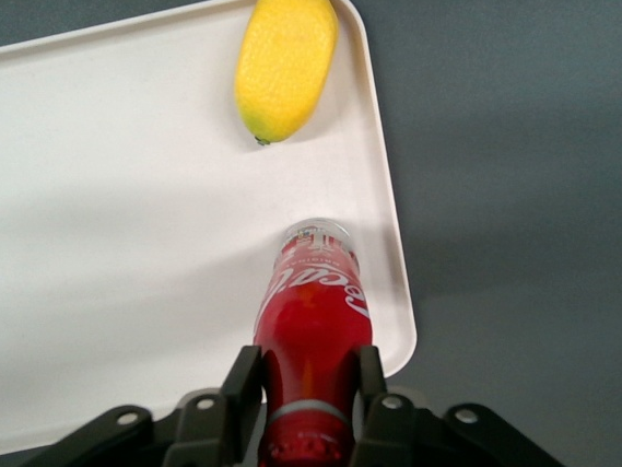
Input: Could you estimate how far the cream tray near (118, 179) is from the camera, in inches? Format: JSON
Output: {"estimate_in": 10.8}
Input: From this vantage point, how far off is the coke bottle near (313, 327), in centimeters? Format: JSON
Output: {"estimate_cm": 14.9}
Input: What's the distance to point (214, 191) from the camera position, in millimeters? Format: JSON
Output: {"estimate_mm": 277}
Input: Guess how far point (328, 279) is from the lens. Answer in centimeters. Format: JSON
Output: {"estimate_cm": 18.0}
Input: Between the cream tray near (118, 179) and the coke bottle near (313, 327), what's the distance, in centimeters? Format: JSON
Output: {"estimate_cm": 19.0}
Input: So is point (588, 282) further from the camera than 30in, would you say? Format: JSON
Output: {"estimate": false}
